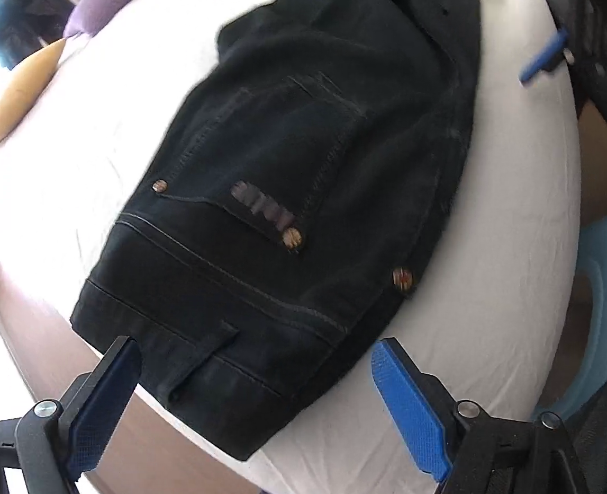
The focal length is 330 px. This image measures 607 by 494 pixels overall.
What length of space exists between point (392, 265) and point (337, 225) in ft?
0.117

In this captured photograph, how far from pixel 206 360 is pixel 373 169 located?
13.3 cm

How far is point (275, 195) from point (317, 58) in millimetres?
124

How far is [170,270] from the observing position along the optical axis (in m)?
0.169

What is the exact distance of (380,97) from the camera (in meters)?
0.194

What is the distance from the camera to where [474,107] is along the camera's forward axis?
0.184 metres

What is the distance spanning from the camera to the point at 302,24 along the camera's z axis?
9.35 inches

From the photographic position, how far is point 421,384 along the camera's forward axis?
84 millimetres

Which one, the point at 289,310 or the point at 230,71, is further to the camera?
the point at 230,71

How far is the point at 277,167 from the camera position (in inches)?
7.17

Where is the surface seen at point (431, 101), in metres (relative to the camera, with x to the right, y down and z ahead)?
(0.085, -0.093, 0.186)

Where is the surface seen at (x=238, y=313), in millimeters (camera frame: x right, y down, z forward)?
(-32, 33, 161)

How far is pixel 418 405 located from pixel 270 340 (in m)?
0.088

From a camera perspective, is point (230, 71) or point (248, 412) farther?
point (230, 71)

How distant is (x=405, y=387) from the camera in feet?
0.287

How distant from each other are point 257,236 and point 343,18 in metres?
0.208

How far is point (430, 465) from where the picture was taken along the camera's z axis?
6.5cm

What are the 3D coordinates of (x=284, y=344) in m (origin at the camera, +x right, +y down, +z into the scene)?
(-0.008, 0.046, 0.150)

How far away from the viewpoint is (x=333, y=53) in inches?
8.48

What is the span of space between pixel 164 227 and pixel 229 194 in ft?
0.138
